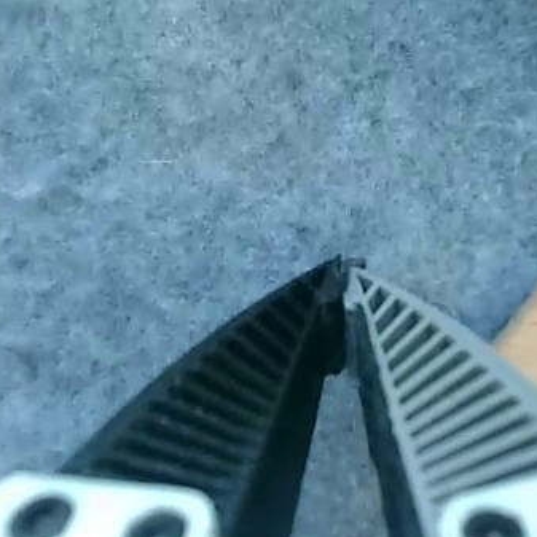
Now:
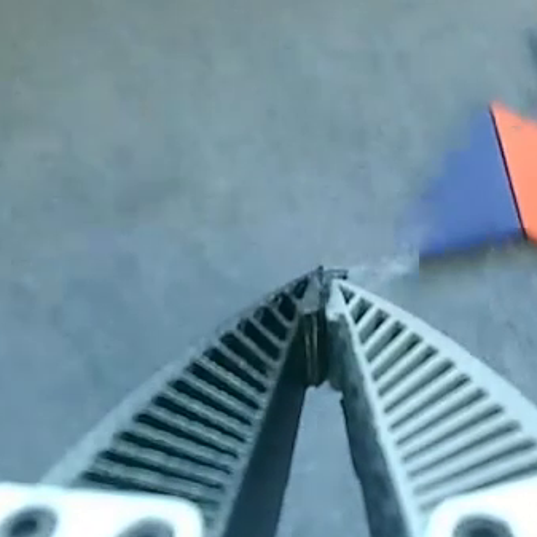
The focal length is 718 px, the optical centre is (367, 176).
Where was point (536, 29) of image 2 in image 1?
out of view
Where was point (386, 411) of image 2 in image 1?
on the gripper
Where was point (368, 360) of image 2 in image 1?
on the gripper
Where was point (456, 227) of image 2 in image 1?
out of view
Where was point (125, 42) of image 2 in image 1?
out of view
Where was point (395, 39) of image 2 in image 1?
out of view
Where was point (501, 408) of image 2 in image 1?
on the gripper
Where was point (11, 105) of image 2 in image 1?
out of view
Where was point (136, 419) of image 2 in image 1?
on the gripper
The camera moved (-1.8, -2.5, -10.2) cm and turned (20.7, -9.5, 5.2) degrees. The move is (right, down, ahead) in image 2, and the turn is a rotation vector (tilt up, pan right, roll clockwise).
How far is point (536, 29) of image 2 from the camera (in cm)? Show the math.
In image 1: out of view, so can't triangulate
Depth by eye: about 26.9 cm
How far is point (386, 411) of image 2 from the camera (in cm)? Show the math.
In image 1: it moves with the camera, so can't triangulate
Depth by eye: about 9.0 cm
